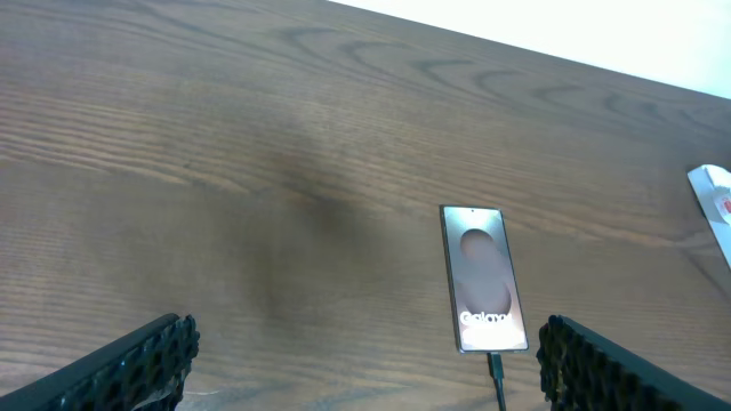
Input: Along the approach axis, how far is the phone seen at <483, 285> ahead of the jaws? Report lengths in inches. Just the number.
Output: 10
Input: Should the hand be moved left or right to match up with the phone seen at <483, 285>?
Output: right
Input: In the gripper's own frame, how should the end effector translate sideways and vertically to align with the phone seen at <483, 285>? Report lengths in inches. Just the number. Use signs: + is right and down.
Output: 5, 7
